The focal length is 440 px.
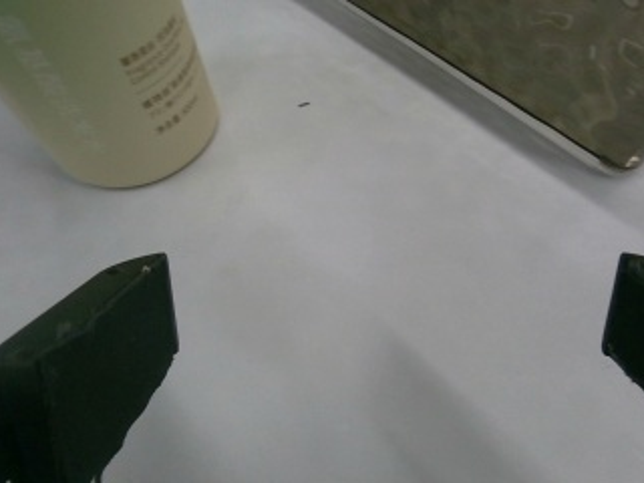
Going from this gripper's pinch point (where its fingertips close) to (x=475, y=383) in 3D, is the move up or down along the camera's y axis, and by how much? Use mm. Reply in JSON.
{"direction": "down", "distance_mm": 43}

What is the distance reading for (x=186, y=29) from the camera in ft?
0.571

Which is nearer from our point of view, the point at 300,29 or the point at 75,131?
the point at 75,131

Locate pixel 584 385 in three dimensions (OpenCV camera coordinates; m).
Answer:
(0.091, 0.050, 0.146)

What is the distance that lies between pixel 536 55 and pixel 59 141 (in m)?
0.199

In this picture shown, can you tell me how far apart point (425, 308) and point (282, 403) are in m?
0.062

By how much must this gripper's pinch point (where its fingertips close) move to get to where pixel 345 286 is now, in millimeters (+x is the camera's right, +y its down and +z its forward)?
(-7, 11, 59)

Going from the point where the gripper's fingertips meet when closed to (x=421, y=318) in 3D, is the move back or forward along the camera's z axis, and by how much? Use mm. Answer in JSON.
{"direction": "forward", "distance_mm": 50}

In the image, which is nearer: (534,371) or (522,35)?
(534,371)

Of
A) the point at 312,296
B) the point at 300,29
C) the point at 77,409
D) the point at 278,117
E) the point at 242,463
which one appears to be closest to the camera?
the point at 77,409

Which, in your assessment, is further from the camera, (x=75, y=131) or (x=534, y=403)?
(x=75, y=131)

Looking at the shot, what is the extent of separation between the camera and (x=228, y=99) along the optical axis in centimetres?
22.7

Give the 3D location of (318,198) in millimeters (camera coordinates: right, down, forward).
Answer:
(-1, -19, 192)

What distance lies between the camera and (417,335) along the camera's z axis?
0.521ft

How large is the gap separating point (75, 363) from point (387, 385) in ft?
0.360

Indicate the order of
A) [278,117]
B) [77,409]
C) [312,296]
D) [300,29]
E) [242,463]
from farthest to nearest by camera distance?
[300,29], [278,117], [312,296], [242,463], [77,409]

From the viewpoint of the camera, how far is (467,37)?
20.7 centimetres

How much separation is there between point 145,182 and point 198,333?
7.5cm

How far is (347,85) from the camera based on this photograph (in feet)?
0.746

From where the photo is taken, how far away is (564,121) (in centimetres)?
19.0

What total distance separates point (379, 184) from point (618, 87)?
101 millimetres

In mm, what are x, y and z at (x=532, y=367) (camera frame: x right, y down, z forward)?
(75, 45, 150)

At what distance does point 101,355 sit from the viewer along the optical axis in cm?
6.8

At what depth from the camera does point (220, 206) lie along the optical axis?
193 mm

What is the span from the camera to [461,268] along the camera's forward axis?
6.72 inches

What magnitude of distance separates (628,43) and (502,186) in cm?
6.9

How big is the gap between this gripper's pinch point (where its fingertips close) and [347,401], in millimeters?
61
